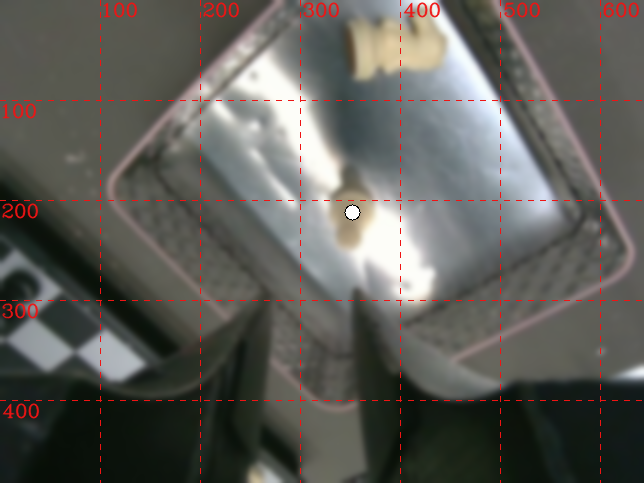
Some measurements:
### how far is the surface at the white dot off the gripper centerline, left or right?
Right 1.9cm

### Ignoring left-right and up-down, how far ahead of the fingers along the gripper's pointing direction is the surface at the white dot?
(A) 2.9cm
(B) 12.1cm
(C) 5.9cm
(C) 5.9cm

